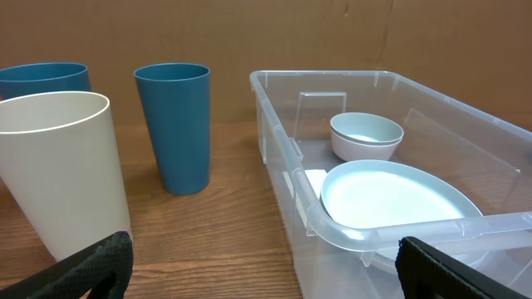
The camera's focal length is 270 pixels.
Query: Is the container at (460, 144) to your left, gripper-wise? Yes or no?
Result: No
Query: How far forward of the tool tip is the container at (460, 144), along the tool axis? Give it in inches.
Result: About 10.0 in, forward only.
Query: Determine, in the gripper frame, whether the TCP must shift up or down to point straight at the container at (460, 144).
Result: Move the gripper down.
